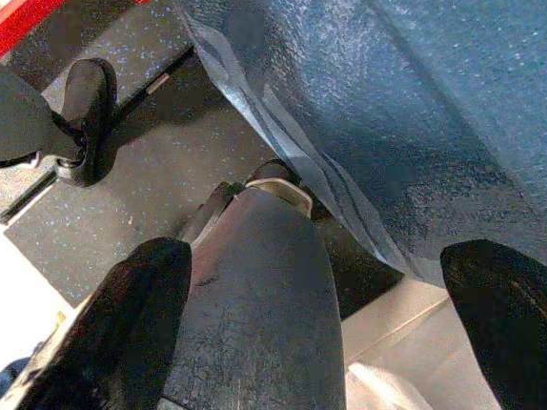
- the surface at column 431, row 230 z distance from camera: 179 mm
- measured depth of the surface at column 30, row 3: 485 mm
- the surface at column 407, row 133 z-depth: 133 mm
